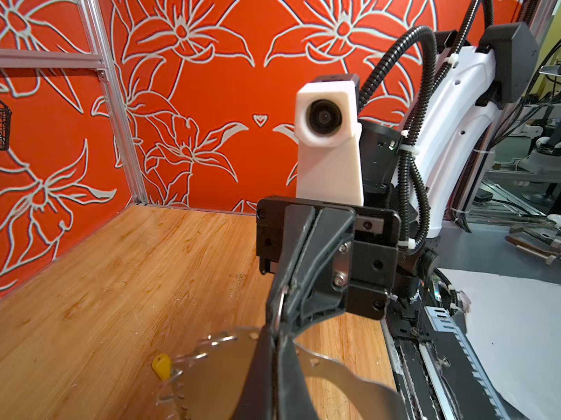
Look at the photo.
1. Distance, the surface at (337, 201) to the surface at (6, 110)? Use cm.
Roughly 46.4 cm.
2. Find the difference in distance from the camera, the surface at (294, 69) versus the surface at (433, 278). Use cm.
9.1 cm, approximately.
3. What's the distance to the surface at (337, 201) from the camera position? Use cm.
Roughly 18.0 cm from the viewpoint.
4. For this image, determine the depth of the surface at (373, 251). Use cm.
16.0 cm from the camera.
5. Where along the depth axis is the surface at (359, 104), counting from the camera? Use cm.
Depth: 15.5 cm.
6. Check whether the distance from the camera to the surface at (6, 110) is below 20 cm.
no
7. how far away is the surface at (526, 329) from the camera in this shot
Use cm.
Maybe 42.2 cm.
